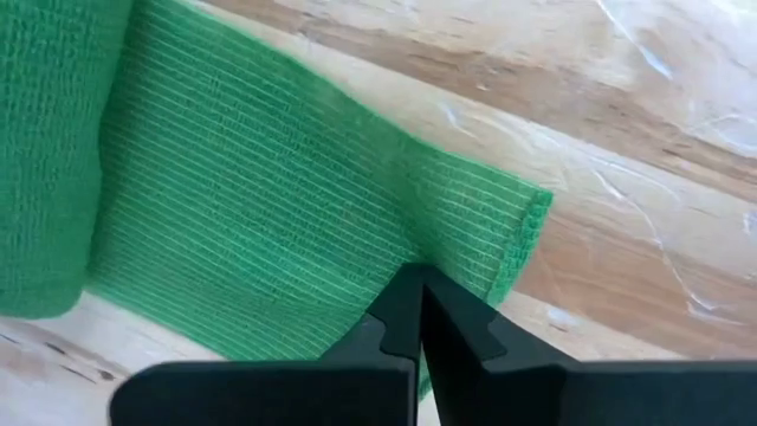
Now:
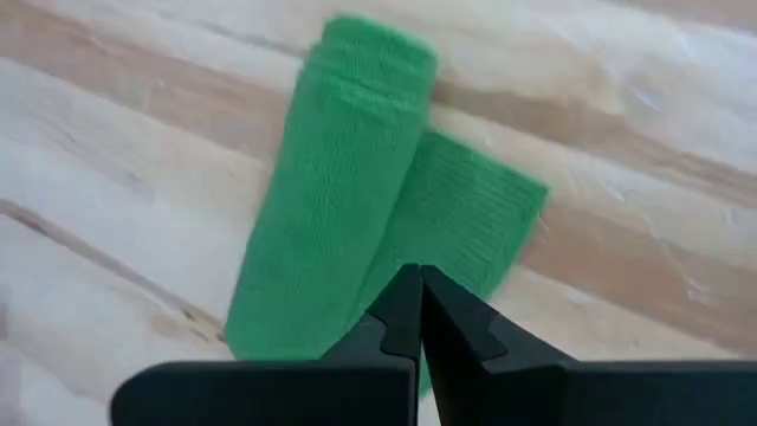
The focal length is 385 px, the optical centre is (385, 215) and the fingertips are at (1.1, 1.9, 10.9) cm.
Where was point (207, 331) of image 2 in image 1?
[85, 369]
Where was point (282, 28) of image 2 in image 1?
out of view
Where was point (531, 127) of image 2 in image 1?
[511, 102]
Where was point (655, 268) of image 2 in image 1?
[654, 281]
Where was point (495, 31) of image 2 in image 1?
out of view
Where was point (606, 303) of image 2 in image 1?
[595, 325]
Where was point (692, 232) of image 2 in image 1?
[701, 238]
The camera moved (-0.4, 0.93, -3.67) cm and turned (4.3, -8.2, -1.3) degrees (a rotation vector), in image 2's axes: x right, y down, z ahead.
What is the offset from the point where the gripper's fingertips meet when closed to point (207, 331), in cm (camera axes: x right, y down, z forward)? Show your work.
In image 1: (85, 369)
Lens distortion: small
Without the rotation = (85, 369) rotated by (-4.3, 8.2, 1.3) degrees = (154, 381)
Shift in x = 154 − 207 = -53 px
Pixels from centre = 154 − 385 = -231 px
Depth = (focal length × move right − pixels from centre × move ahead) ÷ shift = (385 × (-0.4) − (-231) × (-3.67)) ÷ (-53) = (-154 − 847.77) ÷ (-53) = -1001.77 ÷ (-53) = 18.9 cm
Right of the camera = (x − centre x) × depth ÷ focal length = (207 − 385) × 18.9 ÷ 385 = -8.7 cm
Down from the camera = (y − centre y) × depth ÷ focal length = (331 − 215) × 18.9 ÷ 385 = 5.7 cm
From the fingertips = (right, down, depth) − fingertips = (-8.7, 5.7, 18.9) − (1.1, 1.9, 10.9) = (-9.8, 3.8, 8.0) cm
Is that point where the fingertips would close? no
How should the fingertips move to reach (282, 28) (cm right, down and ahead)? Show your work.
In image 1: out of view, so can't triangulate
Depth ≈ 14.6 cm
Right of the camera = (x − centre x) × depth ÷ focal length = (282 − 385) × 14.6 ÷ 385 = -3.9 cm
Down from the camera = (y − centre y) × depth ÷ focal length = (28 − 215) × 14.6 ÷ 385 = -7.1 cm
From the fingertips = (right, down, depth) − fingertips = (-3.9, -7.1, 14.6) − (1.1, 1.9, 10.9) = (-5.0, -9.0, 3.7) cm
Is that point where the fingertips would close? no
